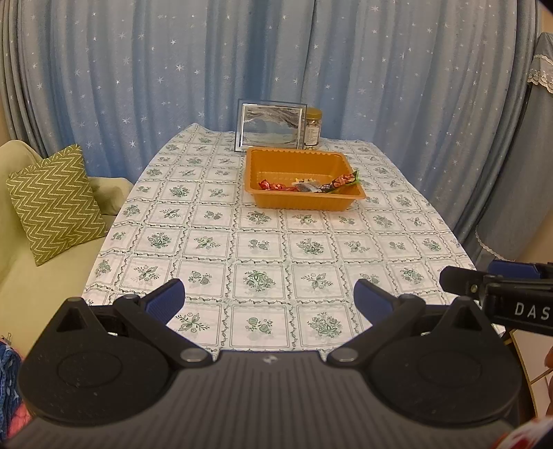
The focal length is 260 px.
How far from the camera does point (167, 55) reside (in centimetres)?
78.9

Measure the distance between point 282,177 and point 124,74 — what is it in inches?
30.50

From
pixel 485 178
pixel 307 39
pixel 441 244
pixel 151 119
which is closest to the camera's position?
pixel 441 244

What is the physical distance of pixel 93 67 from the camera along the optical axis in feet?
2.585

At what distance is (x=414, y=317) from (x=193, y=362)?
0.073 m

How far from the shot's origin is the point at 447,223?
1.346 meters

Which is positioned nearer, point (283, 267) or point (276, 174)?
point (283, 267)

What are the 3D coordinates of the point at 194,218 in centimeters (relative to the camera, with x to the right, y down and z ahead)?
(-16.2, 0.1, 54.4)

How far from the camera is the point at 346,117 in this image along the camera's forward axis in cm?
98.7

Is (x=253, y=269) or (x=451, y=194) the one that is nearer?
(x=253, y=269)

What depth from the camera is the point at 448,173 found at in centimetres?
122.4

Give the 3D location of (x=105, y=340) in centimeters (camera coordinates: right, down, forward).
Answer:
(-4.7, 3.5, 5.7)

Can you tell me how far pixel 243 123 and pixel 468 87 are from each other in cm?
113.3

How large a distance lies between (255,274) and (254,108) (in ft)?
1.787

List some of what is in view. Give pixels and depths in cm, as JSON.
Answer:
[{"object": "gold lid", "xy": [314, 113], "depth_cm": 81.4}, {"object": "green zigzag cushion", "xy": [55, 200], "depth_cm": 74.6}, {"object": "floral tablecloth", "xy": [259, 249], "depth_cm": 48.9}, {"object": "orange plastic tray", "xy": [273, 162], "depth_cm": 70.0}]

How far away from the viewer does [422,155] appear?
104.5cm

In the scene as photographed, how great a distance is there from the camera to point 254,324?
0.363m

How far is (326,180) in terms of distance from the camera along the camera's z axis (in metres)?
0.706
